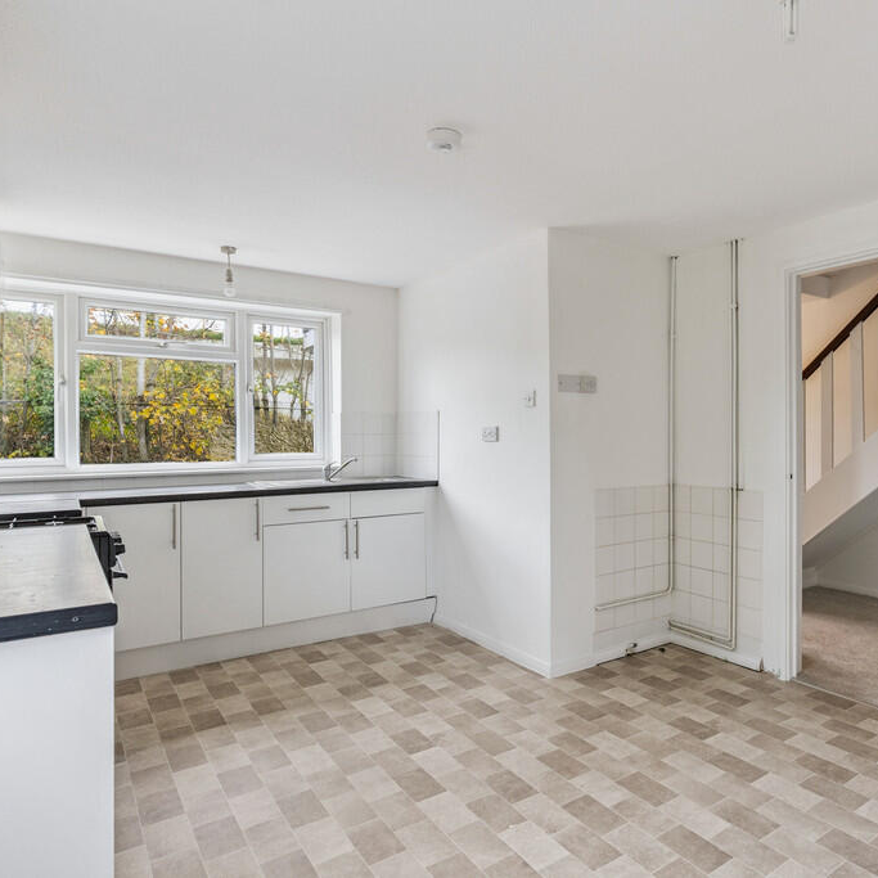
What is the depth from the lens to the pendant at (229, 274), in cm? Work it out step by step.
Edge pixels: (228, 245), (228, 297)
Physical size across the view: about 29.6 cm
Size in the image = 297 - 245 = 52 px
Focal length: about 620 px
Distance = focal length * physical size / size in the image = 620 * 29.6 / 52 = 352.9 cm
